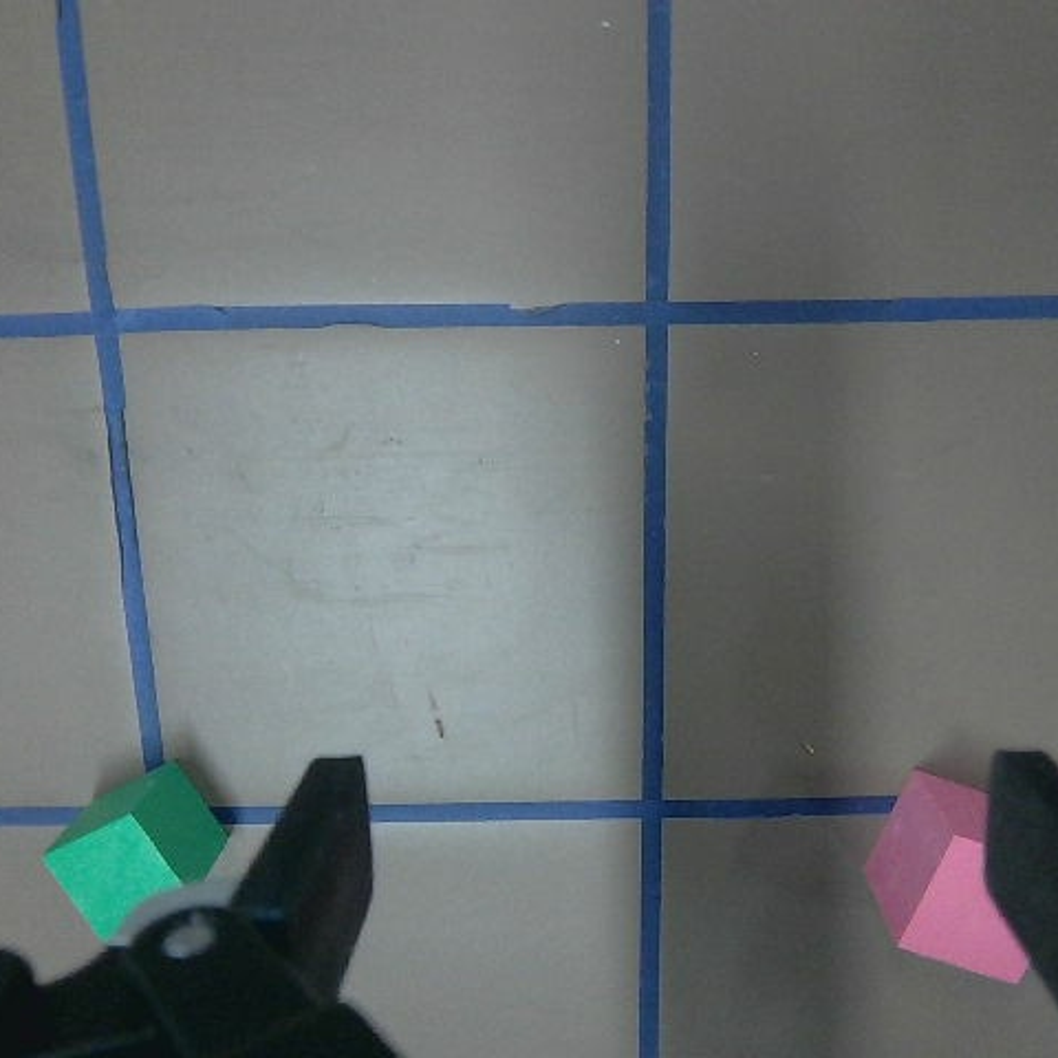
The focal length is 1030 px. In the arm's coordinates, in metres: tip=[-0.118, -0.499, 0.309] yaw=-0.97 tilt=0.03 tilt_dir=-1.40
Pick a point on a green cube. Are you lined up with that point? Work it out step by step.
Green cube: at (150, 836)
Where the gripper would land: (622, 462)
Gap right in the picture ≈ -0.210 m
Gap up in the picture ≈ -0.156 m
Picture right, in the arm's axes = (cos(yaw), sin(yaw)) = (cos(-0.97), sin(-0.97)) = (0.565, -0.825)
Picture up, in the arm's axes = (-sin(yaw), cos(yaw)) = (0.825, 0.565)
Move = gap right × picture right + gap up × picture up = -0.210 × (0.565, -0.825) + (-0.156) × (0.825, 0.565) = (-0.247, 0.085) m
Goal = tip + move = (-0.118, -0.499) + (-0.247, 0.085) = (-0.365, -0.414) m
Distance to move = √((-0.247)² + 0.085²) = 0.261 m
Lined up (within 0.02 m)? 0.261 ≥ 0.02, so no
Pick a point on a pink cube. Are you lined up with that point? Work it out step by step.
Pink cube: at (924, 869)
Where the gripper would land: (622, 462)
Gap right in the picture ≈ 0.130 m
Gap up in the picture ≈ -0.178 m
Picture right, in the arm's axes = (cos(yaw), sin(yaw)) = (cos(-0.97), sin(-0.97)) = (0.565, -0.825)
Picture up, in the arm's axes = (-sin(yaw), cos(yaw)) = (0.825, 0.565)
Move = gap right × picture right + gap up × picture up = 0.130 × (0.565, -0.825) + (-0.178) × (0.825, 0.565) = (-0.073, -0.208) m
Goal = tip + move = (-0.118, -0.499) + (-0.073, -0.208) = (-0.191, -0.707) m
Distance to move = √((-0.073)² + (-0.208)²) = 0.220 m
Lined up (within 0.02 m)? 0.220 ≥ 0.02, so no
